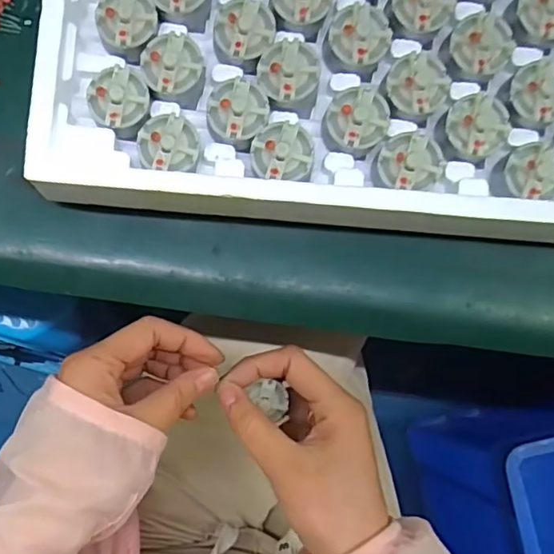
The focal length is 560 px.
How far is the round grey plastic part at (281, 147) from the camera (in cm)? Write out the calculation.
Edges: (250, 151), (313, 151)
Actual span ≈ 3.2 cm
Span in pixels = 313 − 250 = 63 px
Distance = focal length × actual span / span in pixels = 560 × 3.2 / 63 = 28.4 cm
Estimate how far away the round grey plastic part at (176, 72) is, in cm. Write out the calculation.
Edges: (172, 31), (172, 101)
Actual span ≈ 3.6 cm
Span in pixels = 101 − 31 = 70 px
Distance = focal length × actual span / span in pixels = 560 × 3.6 / 70 = 28.8 cm
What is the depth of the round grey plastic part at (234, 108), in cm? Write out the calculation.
Edges: (238, 77), (238, 148)
Actual span ≈ 3.6 cm
Span in pixels = 148 − 77 = 71 px
Distance = focal length × actual span / span in pixels = 560 × 3.6 / 71 = 28.4 cm
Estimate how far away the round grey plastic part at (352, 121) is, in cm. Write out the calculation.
Edges: (357, 86), (357, 158)
Actual span ≈ 3.6 cm
Span in pixels = 158 − 86 = 72 px
Distance = focal length × actual span / span in pixels = 560 × 3.6 / 72 = 28.0 cm
